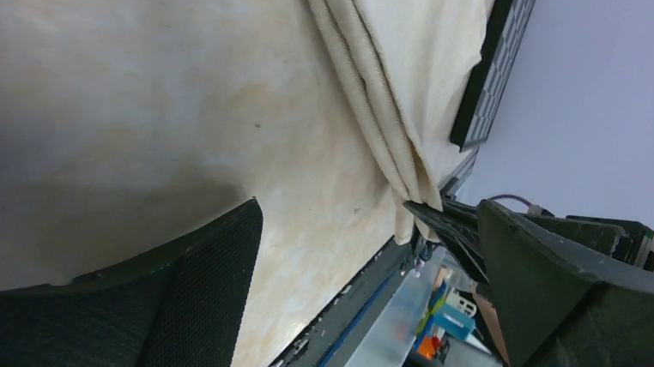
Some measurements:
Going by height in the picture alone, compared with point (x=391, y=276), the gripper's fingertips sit higher.
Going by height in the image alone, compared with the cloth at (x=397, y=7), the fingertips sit lower.
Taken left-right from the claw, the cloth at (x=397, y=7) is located 1.6 centimeters right.
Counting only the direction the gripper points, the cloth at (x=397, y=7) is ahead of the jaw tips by 12.1 centimeters.
